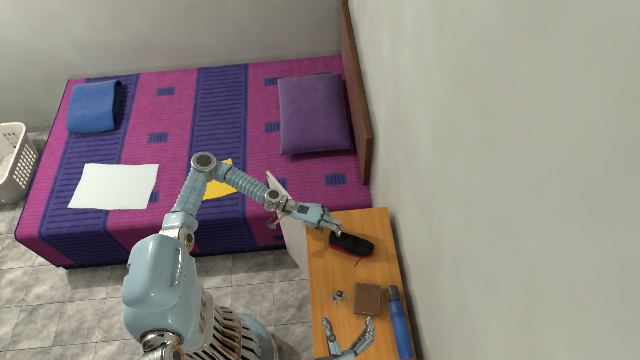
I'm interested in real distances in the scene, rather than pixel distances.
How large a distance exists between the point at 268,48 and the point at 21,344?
2.35 metres

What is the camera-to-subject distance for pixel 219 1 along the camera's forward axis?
2522 millimetres

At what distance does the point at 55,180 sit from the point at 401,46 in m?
2.18

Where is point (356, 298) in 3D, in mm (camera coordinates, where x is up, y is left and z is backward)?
(-421, -130, -1484)

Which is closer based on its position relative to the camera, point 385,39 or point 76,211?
point 385,39

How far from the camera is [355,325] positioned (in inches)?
57.13

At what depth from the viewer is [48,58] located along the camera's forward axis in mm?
2764

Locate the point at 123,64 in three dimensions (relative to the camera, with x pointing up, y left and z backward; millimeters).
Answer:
(789, 1343, -2853)

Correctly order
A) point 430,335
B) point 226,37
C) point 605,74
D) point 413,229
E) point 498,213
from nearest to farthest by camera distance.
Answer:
1. point 605,74
2. point 498,213
3. point 430,335
4. point 413,229
5. point 226,37

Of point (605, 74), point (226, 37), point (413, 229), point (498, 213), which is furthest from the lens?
point (226, 37)

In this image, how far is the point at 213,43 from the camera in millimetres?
2770

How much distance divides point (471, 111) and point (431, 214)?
0.41 m

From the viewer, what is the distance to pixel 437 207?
3.420 ft

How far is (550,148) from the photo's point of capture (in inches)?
20.34

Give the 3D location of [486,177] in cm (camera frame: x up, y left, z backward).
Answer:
(0.4, -28.8, -72.1)

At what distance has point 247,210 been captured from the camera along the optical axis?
227.1cm

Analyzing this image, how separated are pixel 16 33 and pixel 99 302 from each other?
68.60 inches

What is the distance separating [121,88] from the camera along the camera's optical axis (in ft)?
9.25

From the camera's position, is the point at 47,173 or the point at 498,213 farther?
the point at 47,173

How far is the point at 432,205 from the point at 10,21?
2.79m

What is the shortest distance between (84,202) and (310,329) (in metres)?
1.47

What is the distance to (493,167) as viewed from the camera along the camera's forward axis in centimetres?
68.9
